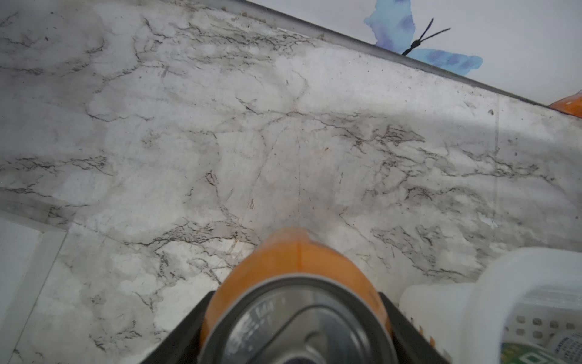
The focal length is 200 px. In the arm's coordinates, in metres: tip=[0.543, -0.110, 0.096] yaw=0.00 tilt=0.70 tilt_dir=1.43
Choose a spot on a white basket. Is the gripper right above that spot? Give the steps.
White basket: pixel (516, 286)
Going straight down, the gripper lands at: (294, 301)
Error right in the picture ≈ 0.079 m
Error up in the picture ≈ 0.011 m
Picture right, in the arm's axes = (cos(yaw), sin(yaw)) = (cos(0.00), sin(0.00)) = (1.000, 0.000)
Picture up, in the arm's axes = (-sin(yaw), cos(yaw)) = (0.000, 1.000)
Move = error right × picture right + error up × picture up = 0.079 × (1.000, 0.000) + 0.011 × (0.000, 1.000) = (0.079, 0.011) m
Goal = tip + move = (0.543, -0.110) + (0.079, 0.011) = (0.622, -0.099) m
Length of the move = √(0.079² + 0.011²) = 0.080 m
Lined up (within 0.02 m)? 0.080 ≥ 0.02, so no
